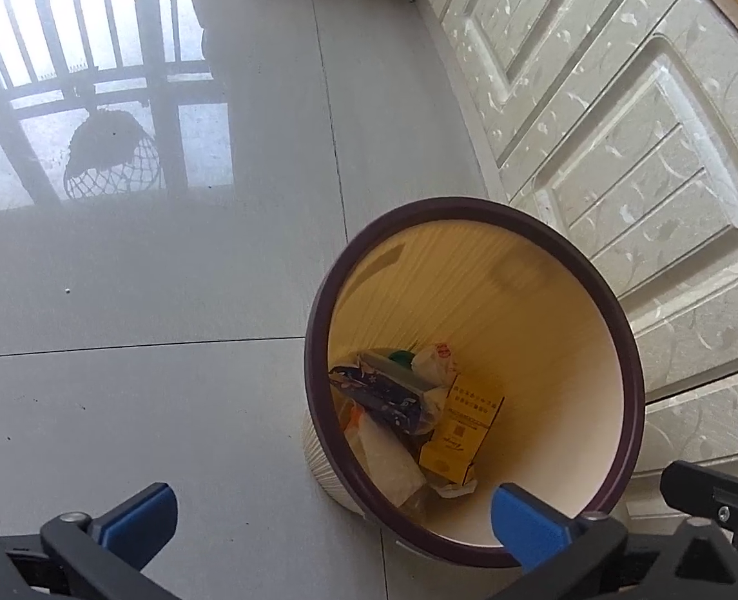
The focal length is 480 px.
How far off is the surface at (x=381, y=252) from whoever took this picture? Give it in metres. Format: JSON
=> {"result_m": 0.328}
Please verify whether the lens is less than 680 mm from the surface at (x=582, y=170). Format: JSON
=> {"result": true}
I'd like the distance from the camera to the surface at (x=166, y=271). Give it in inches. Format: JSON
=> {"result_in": 20.9}
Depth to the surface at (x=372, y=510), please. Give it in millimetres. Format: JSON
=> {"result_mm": 237}
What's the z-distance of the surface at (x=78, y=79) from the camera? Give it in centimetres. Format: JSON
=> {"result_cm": 63.0}
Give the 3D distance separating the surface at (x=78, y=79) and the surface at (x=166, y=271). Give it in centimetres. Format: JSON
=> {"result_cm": 42.7}
